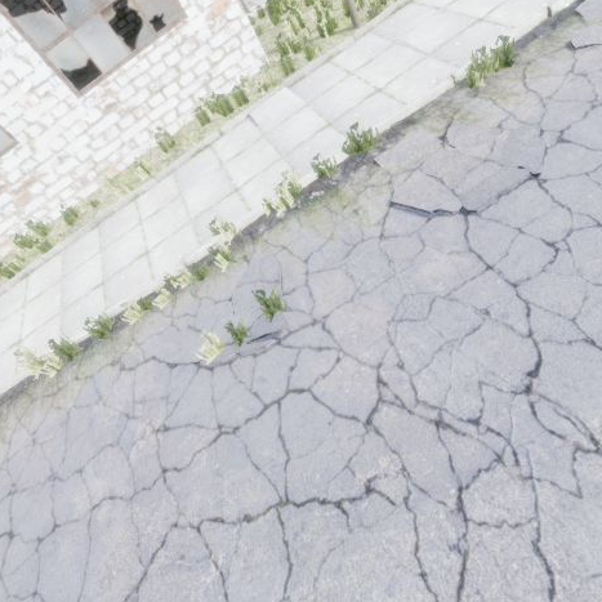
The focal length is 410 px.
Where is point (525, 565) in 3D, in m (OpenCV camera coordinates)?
(1.59, 1.88, 3.22)

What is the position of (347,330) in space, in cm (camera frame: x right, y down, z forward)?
(51, 32, 480)

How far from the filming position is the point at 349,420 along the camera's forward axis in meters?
4.25

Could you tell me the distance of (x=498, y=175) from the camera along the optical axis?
16.6 ft

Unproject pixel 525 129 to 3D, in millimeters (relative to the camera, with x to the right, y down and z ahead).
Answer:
(2788, -2165, 5244)

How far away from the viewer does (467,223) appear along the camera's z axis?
4.90 metres

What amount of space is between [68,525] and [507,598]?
461 centimetres

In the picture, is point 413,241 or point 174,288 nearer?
point 413,241

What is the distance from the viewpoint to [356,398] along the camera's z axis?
4.34 metres

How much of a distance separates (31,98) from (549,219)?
31.0ft

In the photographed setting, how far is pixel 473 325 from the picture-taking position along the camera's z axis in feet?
14.0

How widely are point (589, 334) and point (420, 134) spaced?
3484mm

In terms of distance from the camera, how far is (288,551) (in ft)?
12.7

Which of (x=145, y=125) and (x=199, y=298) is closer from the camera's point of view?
(x=199, y=298)

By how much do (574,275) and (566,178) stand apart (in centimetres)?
128

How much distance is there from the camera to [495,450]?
3648 millimetres

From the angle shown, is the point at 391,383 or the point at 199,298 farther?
the point at 199,298

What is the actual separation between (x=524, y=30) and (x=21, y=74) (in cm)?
901

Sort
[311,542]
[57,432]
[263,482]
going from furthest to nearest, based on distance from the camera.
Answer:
1. [57,432]
2. [263,482]
3. [311,542]

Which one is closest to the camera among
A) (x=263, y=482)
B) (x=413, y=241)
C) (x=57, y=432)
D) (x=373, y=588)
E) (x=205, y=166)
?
(x=373, y=588)

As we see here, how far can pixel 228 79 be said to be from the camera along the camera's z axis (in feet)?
30.2

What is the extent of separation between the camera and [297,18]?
945 centimetres

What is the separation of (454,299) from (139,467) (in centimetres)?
410
